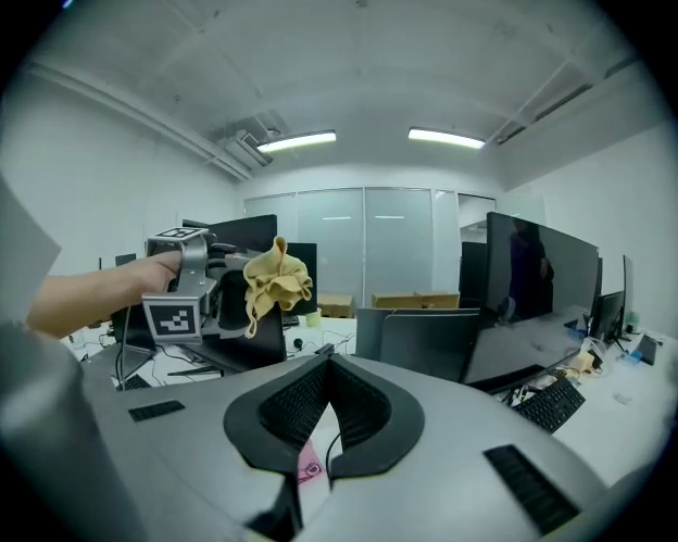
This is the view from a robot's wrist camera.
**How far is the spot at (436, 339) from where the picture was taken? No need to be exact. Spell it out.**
Thirty-six centimetres

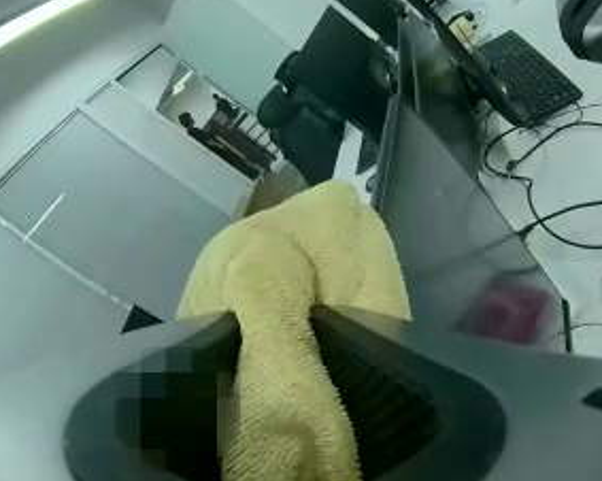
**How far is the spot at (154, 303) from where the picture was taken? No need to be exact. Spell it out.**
Two hundred thirty-eight centimetres

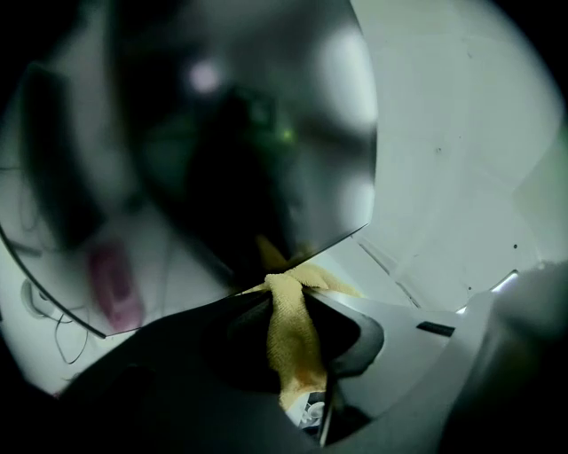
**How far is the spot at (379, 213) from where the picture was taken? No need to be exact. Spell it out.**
Two hundred sixty-seven centimetres

